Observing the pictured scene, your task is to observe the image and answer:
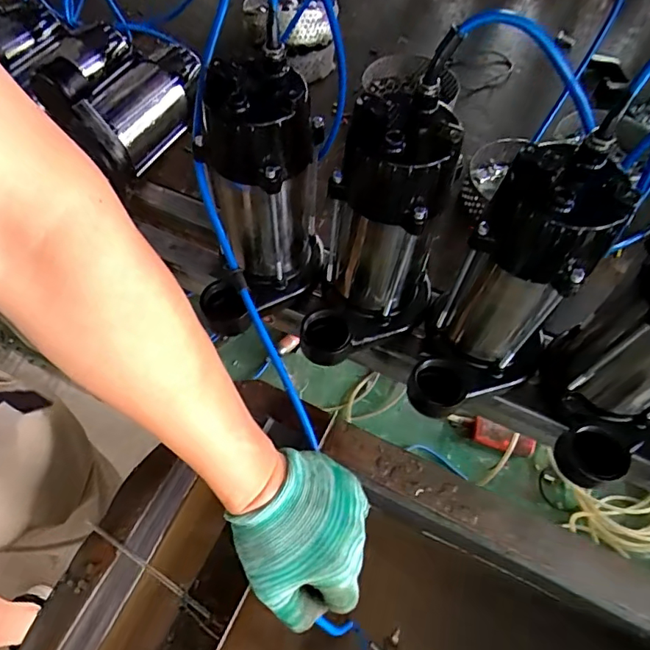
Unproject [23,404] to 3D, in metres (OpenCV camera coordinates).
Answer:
(-0.313, 0.083, 0.511)

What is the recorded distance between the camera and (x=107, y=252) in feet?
0.87

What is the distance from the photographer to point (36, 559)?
107.7 cm

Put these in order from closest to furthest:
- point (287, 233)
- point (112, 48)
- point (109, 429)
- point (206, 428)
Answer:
point (206, 428) → point (287, 233) → point (112, 48) → point (109, 429)

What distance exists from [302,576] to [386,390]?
1041mm

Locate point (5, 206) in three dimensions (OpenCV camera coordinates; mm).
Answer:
(-153, -56, 237)

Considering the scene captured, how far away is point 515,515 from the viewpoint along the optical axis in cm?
46.7

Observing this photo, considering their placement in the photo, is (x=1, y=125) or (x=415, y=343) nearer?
(x=1, y=125)

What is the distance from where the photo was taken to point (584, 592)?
45.7cm

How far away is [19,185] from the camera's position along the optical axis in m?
0.24

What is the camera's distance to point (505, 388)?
518mm

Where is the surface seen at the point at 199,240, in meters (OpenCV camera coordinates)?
(-0.162, -0.108, 0.650)

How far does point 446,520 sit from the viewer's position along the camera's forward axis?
1.571ft

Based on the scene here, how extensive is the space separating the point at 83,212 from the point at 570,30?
974 mm

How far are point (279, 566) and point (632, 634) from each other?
37.5 cm

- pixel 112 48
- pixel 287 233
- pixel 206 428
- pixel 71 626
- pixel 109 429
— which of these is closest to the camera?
pixel 206 428

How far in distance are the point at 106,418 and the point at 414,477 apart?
3.472ft

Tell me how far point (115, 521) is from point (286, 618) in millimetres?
186

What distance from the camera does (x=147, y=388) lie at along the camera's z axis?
0.31m

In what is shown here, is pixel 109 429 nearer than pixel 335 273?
No

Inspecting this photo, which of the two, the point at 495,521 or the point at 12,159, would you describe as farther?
the point at 495,521

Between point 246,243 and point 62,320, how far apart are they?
26.6 cm

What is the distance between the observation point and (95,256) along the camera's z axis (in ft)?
0.86
